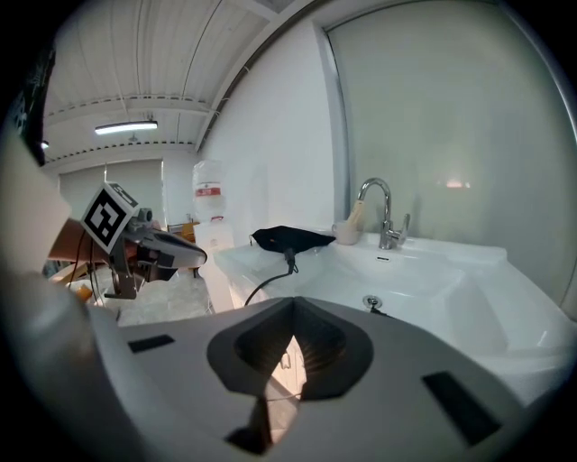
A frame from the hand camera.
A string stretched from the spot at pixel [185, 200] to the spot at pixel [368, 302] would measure 4132 millimetres.
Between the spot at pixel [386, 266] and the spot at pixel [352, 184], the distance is 482 millimetres.
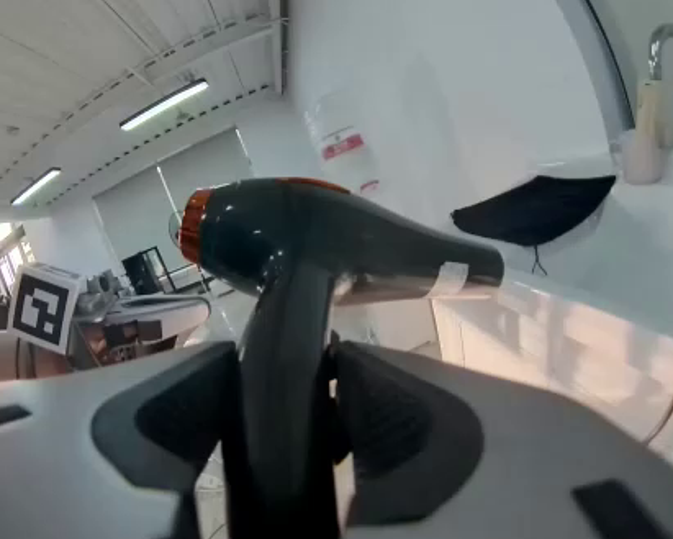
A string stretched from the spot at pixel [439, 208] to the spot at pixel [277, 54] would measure 2786 millimetres.
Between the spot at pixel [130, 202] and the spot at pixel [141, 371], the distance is 4754 millimetres.
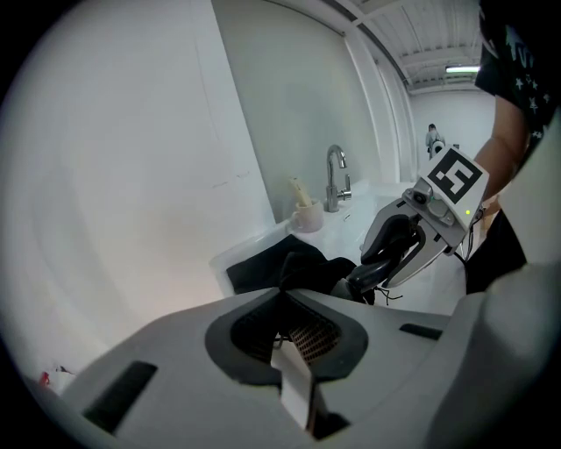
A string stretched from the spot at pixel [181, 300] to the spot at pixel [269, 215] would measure 393 millimetres.
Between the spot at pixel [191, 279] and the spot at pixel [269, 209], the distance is 322 millimetres.
